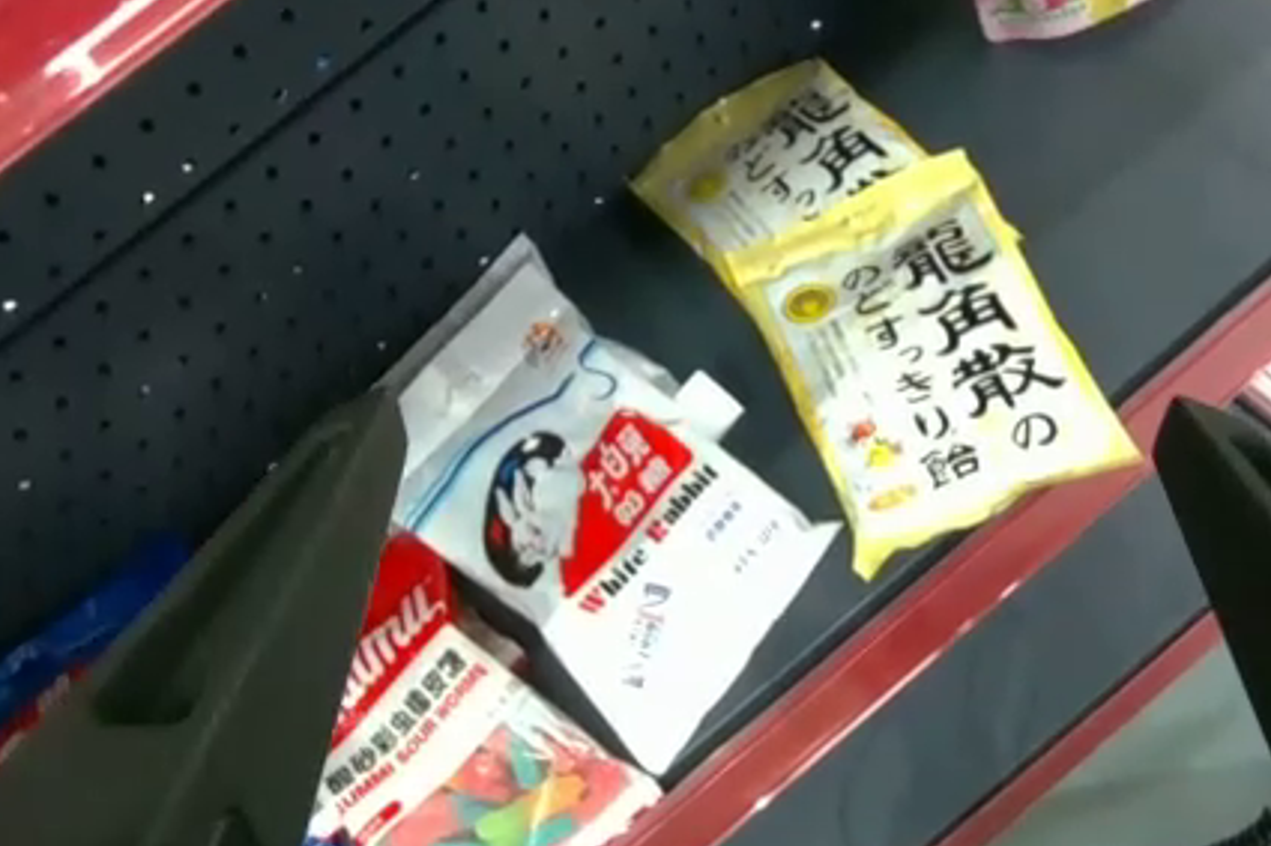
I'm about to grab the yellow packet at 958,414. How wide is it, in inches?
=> ~4.9 in
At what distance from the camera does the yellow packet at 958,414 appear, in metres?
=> ~0.444 m
